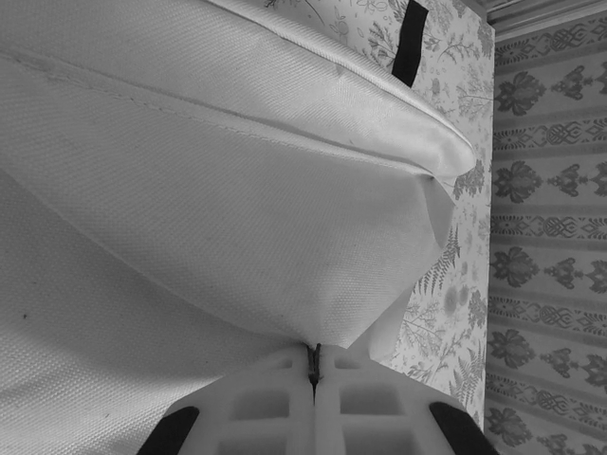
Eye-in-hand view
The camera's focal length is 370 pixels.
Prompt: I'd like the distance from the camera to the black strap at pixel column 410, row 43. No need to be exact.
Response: Maybe 15 inches.

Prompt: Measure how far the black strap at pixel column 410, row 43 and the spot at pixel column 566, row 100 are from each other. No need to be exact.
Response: Around 12 inches.

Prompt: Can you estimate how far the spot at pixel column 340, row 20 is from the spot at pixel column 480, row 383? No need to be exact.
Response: roughly 22 inches

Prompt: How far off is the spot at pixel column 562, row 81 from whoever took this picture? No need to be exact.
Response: 22 inches from the camera.

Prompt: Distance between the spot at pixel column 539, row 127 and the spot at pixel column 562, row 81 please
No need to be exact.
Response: About 3 inches, straight-line.

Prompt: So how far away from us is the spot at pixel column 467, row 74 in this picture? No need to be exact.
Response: Somewhere near 20 inches.

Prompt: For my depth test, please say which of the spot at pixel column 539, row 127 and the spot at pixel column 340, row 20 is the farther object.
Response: That would be the spot at pixel column 539, row 127.

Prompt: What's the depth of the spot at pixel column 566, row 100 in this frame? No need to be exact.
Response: It's 21 inches away.

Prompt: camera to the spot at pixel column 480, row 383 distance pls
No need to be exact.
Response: About 23 inches.

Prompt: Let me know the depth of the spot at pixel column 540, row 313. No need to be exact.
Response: I'd say 23 inches.

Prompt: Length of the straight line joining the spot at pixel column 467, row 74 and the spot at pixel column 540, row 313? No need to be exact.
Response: Looks like 15 inches.

